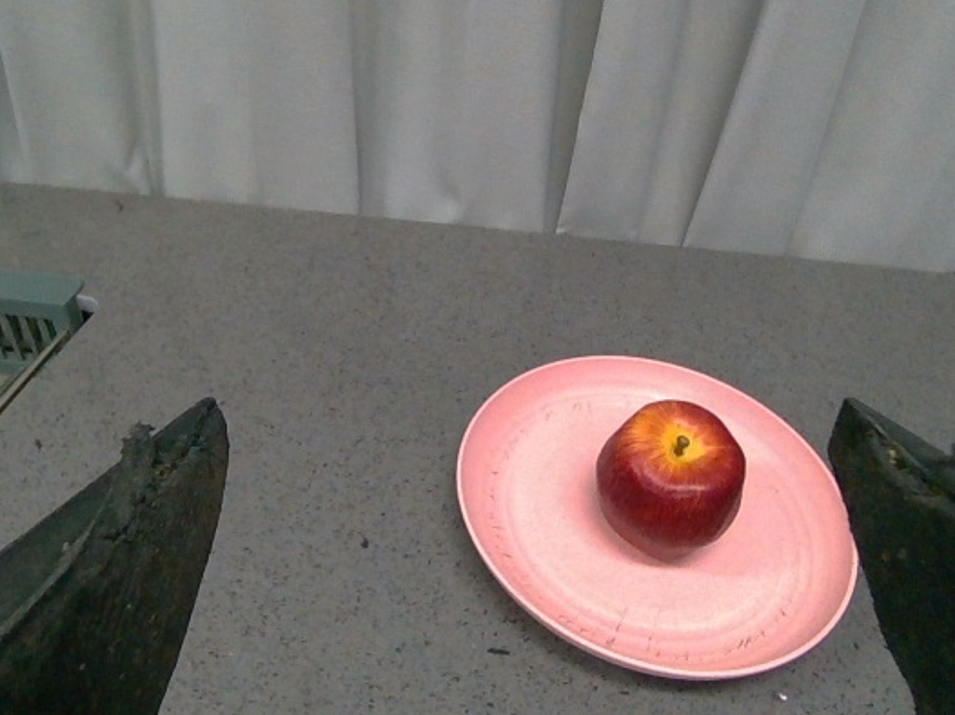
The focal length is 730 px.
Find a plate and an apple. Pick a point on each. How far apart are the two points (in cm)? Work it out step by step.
Plate: pixel (748, 605), depth ≈ 38.7 cm
Apple: pixel (670, 469), depth ≈ 37.7 cm
Offset across the image ≈ 8.9 cm
Depth offset = 38.7 - 37.7 = 1.0 cm
Total distance = sqrt(offset across the image^2 + depth offset^2) = sqrt(8.9^2 + 1.0^2) = 9.0 cm
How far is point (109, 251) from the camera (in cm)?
67.0
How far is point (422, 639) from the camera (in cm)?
36.9
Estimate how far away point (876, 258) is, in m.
0.71
